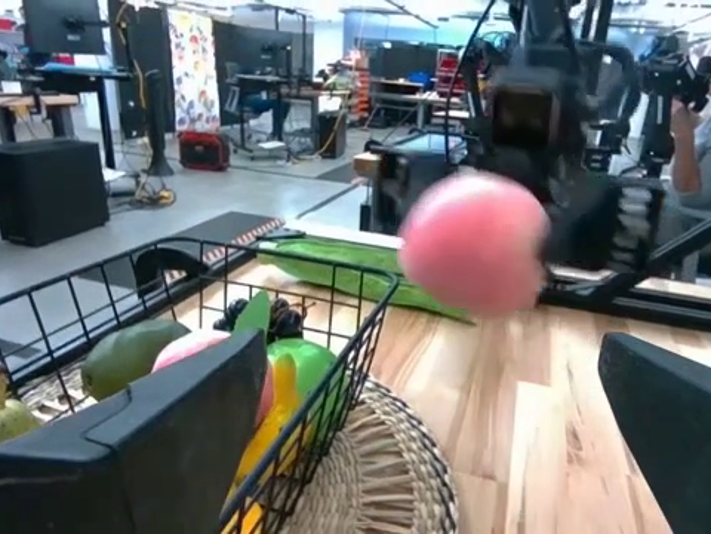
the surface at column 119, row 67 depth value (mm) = 3999
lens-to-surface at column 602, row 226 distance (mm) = 288
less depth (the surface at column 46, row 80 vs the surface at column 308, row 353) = surface at column 308, row 353
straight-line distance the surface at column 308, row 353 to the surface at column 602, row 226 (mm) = 219
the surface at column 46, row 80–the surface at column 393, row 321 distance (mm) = 3837
